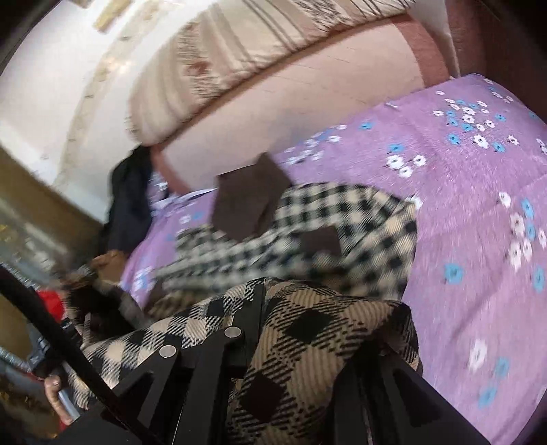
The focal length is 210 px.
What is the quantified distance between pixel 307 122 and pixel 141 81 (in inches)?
17.96

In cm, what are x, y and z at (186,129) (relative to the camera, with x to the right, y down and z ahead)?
(-19.6, -24.5, 41.9)

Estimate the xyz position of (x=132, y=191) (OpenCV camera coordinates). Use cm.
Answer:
(-48.7, -15.4, 61.5)

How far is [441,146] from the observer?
0.689 feet

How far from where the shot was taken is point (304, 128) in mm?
387

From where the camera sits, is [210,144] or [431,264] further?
[210,144]

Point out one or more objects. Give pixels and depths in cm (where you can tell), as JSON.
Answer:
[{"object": "pink headboard", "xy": [308, 103], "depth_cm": 34.8}, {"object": "sheet", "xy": [479, 212]}]

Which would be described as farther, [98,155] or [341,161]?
[98,155]

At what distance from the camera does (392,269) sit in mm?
174

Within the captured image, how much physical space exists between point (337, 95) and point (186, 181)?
1.393ft

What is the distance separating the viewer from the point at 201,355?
2.62 inches

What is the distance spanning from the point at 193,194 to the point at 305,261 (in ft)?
1.399

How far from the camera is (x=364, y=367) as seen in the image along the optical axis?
0.064 meters

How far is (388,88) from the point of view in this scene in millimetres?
293

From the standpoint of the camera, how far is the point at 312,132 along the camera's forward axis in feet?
1.282

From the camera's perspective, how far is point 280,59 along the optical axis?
0.291m

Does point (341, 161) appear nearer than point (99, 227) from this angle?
Yes

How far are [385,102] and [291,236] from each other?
0.344 meters
